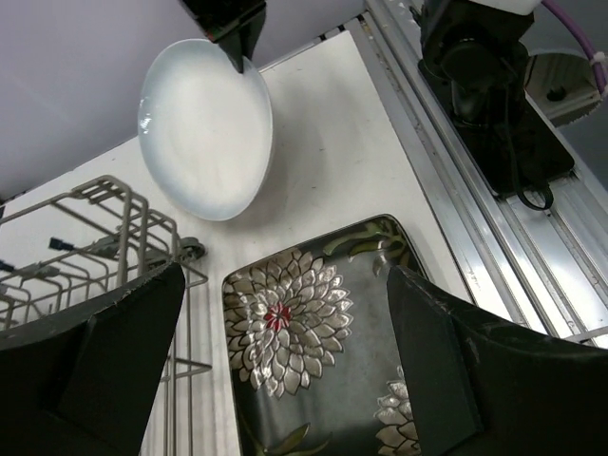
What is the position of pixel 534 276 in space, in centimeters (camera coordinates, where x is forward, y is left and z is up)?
(30.2, -19.4, -3.7)

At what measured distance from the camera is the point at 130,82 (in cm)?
57.0

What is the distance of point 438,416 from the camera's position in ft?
0.31

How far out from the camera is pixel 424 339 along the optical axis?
0.10m

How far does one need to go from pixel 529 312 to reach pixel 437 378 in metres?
0.25

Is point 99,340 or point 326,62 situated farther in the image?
point 326,62

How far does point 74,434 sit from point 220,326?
1.046 feet

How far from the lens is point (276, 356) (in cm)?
34.3

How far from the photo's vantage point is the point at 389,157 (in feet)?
1.32

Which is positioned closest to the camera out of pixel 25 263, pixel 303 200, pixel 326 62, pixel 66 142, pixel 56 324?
pixel 56 324

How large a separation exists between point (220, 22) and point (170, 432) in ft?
1.24

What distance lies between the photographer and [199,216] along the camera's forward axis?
442mm

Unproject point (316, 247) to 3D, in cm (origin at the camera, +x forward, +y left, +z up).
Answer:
(36.7, -2.0, -1.5)

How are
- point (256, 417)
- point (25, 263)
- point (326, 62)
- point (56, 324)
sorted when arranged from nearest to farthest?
point (56, 324), point (256, 417), point (326, 62), point (25, 263)

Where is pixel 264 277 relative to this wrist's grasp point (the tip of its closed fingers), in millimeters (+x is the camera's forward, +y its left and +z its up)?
(227, 27, -30)

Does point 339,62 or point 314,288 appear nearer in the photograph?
point 314,288

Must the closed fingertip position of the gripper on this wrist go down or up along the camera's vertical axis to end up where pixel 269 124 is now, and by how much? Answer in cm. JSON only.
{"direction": "up", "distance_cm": 12.2}

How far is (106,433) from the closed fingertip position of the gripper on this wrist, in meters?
0.08

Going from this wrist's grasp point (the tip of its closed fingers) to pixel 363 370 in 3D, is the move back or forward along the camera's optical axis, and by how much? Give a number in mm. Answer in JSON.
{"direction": "forward", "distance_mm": 159}

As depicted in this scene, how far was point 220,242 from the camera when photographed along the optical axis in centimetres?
44.2

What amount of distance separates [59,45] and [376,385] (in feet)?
1.91

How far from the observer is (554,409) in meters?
0.05

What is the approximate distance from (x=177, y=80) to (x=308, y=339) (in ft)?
1.14

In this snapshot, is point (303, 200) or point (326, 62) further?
point (326, 62)

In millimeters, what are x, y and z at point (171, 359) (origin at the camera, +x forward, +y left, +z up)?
(380, 128, -131)

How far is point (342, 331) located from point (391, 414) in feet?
0.25

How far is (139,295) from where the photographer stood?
0.11m
